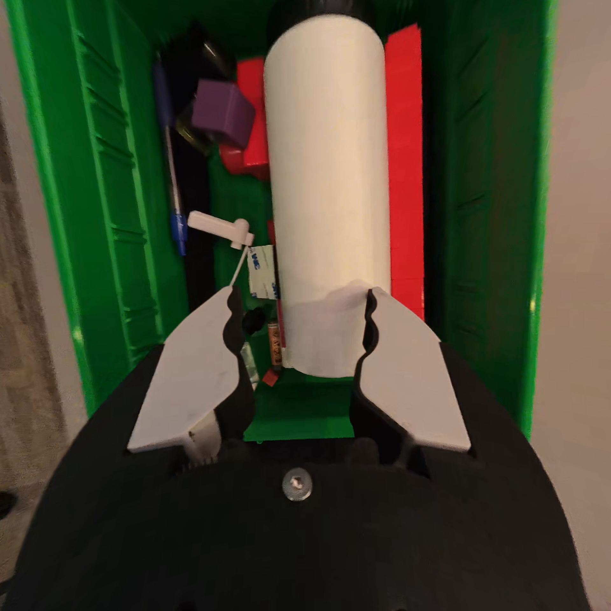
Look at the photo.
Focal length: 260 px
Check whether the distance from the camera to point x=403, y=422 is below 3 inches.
yes
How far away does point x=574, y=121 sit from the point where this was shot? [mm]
187 millimeters
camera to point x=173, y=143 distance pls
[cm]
17.9 centimeters
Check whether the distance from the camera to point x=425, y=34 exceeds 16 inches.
no
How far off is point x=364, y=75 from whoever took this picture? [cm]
13.1 centimeters
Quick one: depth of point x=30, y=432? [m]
1.096 meters
